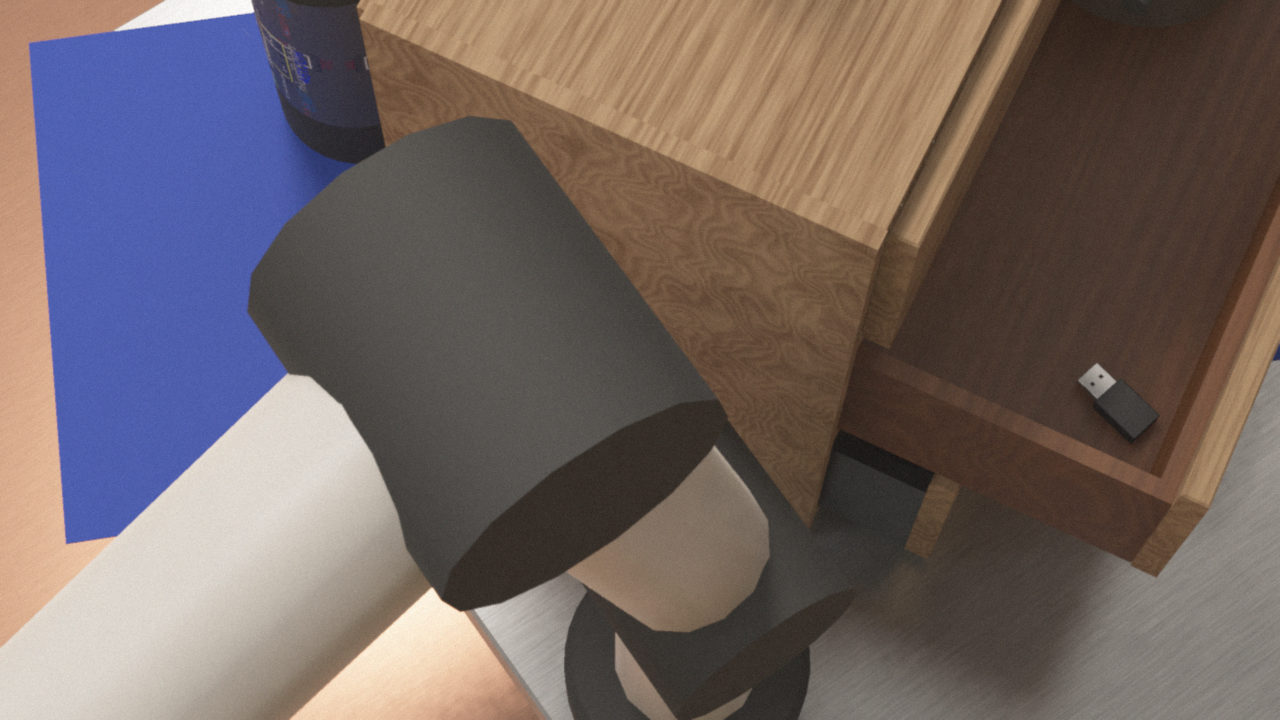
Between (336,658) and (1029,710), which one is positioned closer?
(336,658)

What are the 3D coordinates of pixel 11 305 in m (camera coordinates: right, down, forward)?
(-0.506, -0.044, 1.841)

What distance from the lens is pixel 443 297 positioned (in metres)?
0.54

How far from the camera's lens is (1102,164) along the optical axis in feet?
3.40

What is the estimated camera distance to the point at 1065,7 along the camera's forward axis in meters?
1.07

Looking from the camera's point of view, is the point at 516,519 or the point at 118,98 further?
the point at 118,98

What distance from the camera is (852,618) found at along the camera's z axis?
107.9 cm

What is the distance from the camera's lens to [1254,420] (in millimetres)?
1118

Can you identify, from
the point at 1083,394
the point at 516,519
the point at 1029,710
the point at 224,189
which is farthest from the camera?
the point at 224,189

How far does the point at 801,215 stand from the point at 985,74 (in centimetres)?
9.3

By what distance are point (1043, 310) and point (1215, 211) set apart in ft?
0.31

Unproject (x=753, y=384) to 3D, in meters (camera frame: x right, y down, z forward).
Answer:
(0.047, 0.010, 0.951)

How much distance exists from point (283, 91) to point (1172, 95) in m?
0.43

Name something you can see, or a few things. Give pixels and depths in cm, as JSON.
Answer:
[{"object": "plug", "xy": [1118, 403], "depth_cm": 98.4}]

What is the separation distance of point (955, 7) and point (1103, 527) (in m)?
0.25

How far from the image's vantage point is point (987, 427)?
91.4cm

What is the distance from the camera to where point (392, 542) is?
56.0 cm

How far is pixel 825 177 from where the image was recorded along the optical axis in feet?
2.62
